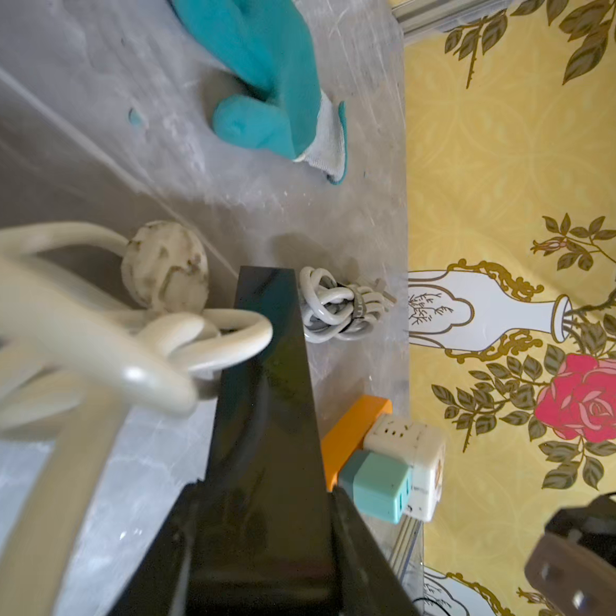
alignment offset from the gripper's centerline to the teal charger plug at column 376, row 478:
right by 89 millimetres, down by 142 millimetres
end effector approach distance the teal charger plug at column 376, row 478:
121 millimetres
